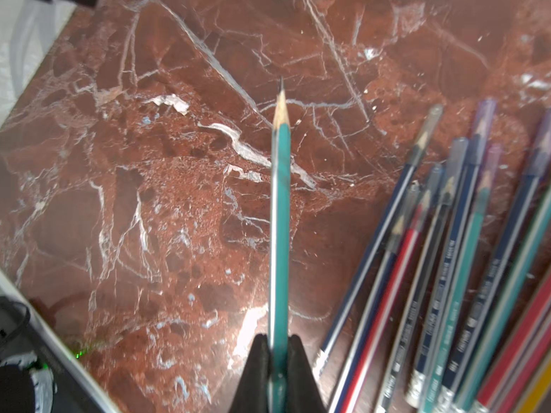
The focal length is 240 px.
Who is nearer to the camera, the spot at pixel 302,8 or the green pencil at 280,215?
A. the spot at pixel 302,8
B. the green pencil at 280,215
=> B. the green pencil at 280,215
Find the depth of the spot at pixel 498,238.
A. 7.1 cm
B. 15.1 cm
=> B. 15.1 cm
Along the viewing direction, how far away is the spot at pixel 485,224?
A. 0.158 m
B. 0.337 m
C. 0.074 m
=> A. 0.158 m
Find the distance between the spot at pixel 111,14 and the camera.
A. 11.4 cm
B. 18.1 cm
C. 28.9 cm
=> C. 28.9 cm
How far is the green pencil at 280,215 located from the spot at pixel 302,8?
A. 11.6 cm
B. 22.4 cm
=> B. 22.4 cm
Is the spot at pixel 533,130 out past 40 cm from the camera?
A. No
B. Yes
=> A. No
